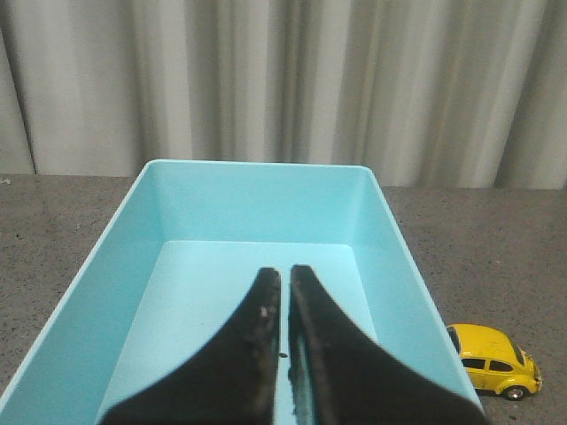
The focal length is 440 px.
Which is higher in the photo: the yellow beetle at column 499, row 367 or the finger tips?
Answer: the finger tips
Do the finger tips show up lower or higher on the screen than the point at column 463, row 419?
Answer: higher
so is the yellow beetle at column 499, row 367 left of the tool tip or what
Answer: no
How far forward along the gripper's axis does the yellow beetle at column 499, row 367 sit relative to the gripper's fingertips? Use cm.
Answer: 18.0 cm
